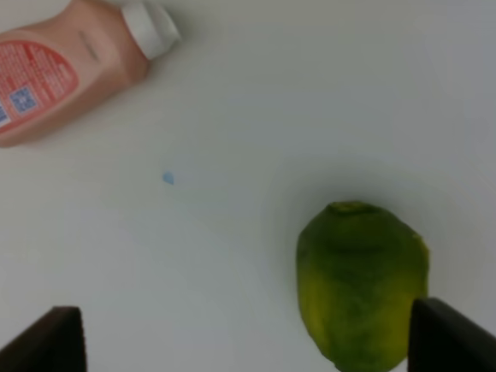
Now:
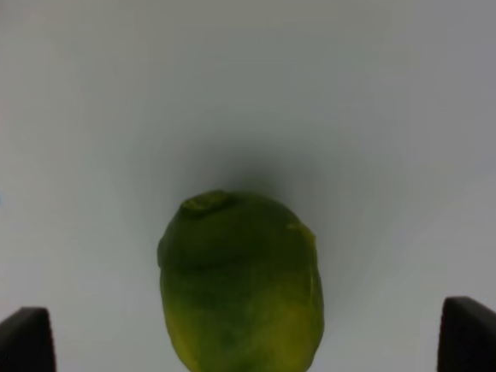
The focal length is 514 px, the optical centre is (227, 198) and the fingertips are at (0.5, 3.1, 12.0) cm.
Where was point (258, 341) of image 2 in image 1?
[379, 318]
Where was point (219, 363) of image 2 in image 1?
[343, 329]
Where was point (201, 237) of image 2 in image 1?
[346, 228]
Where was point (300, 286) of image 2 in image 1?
[417, 283]
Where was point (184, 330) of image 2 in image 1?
[320, 297]
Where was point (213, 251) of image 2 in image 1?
[354, 240]
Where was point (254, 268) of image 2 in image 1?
[385, 259]
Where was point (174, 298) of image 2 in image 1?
[318, 271]
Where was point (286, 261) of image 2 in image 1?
[409, 260]
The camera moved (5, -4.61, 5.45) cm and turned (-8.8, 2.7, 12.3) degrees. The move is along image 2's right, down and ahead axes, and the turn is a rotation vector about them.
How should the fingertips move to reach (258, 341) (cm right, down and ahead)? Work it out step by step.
In image 1: (379, 318)
Lens distortion: small
Corrected for the turn = (379, 318) rotated by (8.8, -2.7, -12.3) degrees = (364, 205)
Disparity in y = 205 - 341 = -136 px
Pixels from centre = 205 - 198 = 7 px
Depth = (focal length · move down - pixels from centre · move ahead) / disparity = (514 · (-4.61) - 7 · 5.45) / (-136) = (-2369.54 - 38.15) / (-136) = -2407.69 / (-136) = 17.7 cm
Right of the camera = (x - centre x) · depth / focal length = (258 - 227) · 17.7 / 514 = 1.1 cm
Down from the camera = (y - centre y) · depth / focal length = (341 - 198) · 17.7 / 514 = 4.9 cm
Offset = (right, down, depth) - fingertips = (1.1, 4.9, 17.7) - (0.5, 3.1, 12.0) = (0.6, 1.8, 5.7) cm
Would closing now pinch that exact spot? no
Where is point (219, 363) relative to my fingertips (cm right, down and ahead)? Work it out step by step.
In image 1: (343, 329)
Lens distortion: small
Corrected for the turn = (343, 329) rotated by (8.8, -2.7, -12.3) degrees = (332, 223)
Disparity in y = 223 - 363 = -140 px
Pixels from centre = 223 - 198 = 25 px
Depth = (focal length · move down - pixels from centre · move ahead) / disparity = (514 · (-4.61) - 25 · 5.45) / (-140) = (-2369.54 - 136.25) / (-140) = -2505.79 / (-140) = 17.9 cm
Right of the camera = (x - centre x) · depth / focal length = (219 - 227) · 17.9 / 514 = -0.3 cm
Down from the camera = (y - centre y) · depth / focal length = (363 - 198) · 17.9 / 514 = 5.7 cm
Offset = (right, down, depth) - fingertips = (-0.3, 5.7, 17.9) - (0.5, 3.1, 12.0) = (-0.8, 2.6, 5.9) cm
Would closing now pinch that exact spot? no
